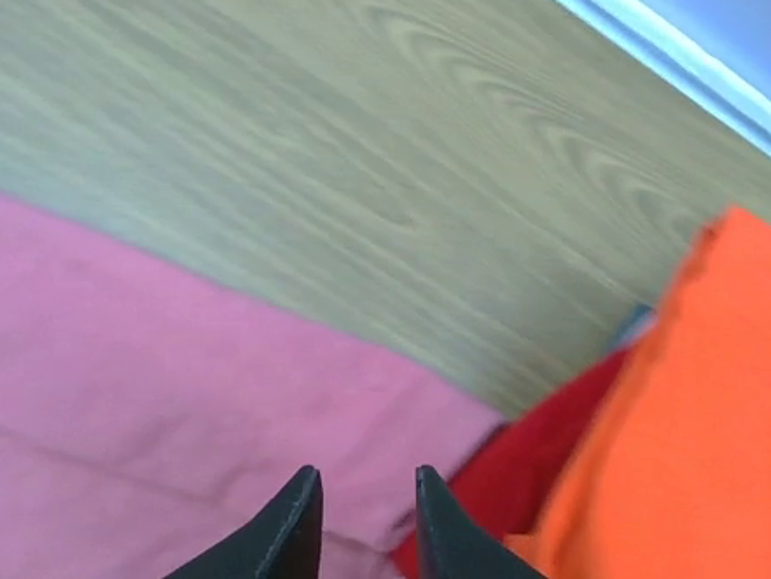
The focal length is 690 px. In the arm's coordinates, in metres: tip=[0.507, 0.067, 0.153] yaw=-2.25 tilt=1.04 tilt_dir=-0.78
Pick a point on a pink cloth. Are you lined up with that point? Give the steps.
Pink cloth: pixel (63, 413)
Spot straight below the gripper: (324, 491)
Gap right in the image ≈ -0.102 m
Gap up in the image ≈ 0.031 m
Image right, in the arm's axes = (cos(yaw), sin(yaw)) = (cos(-2.25), sin(-2.25)) = (-0.628, -0.778)
Image up, in the arm's axes = (-sin(yaw), cos(yaw)) = (0.778, -0.628)
Move = gap right × image right + gap up × image up = -0.102 × (-0.628, -0.778) + 0.031 × (0.778, -0.628) = (0.088, 0.060) m
Goal = tip + move = (0.507, 0.067) + (0.088, 0.060) = (0.595, 0.127) m
Length of the move = √(0.088² + 0.060²) = 0.107 m
Lined up (within 0.02 m)? 0.107 ≥ 0.02, so no
